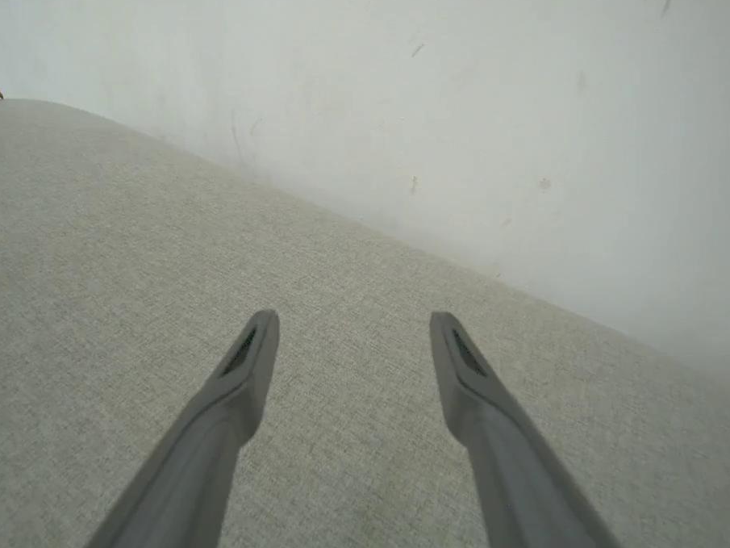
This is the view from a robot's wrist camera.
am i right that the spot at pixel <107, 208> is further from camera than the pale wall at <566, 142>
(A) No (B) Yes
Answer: A
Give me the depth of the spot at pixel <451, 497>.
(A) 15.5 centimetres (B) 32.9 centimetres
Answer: A
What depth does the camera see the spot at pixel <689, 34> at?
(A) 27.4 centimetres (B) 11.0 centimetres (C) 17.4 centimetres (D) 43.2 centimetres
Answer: A
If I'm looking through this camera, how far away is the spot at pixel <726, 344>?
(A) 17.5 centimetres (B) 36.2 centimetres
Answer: B
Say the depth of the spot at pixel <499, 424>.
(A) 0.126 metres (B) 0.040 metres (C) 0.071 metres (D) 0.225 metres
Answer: C
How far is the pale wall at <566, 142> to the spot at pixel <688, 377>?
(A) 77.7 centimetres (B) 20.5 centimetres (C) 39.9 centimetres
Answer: B
